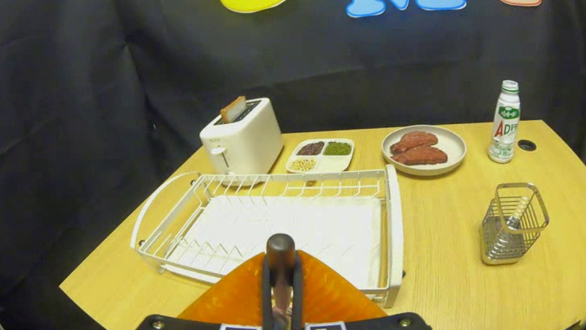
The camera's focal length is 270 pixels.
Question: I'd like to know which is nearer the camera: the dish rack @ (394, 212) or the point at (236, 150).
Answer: the dish rack @ (394, 212)

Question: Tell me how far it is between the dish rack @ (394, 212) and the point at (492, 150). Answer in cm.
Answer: around 38.9 cm

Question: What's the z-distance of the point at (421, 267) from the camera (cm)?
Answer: around 31.4 cm

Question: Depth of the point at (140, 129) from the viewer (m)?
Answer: around 0.961 m

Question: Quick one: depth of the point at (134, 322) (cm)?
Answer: around 29.2 cm

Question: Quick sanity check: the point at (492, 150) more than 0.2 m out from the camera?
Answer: yes

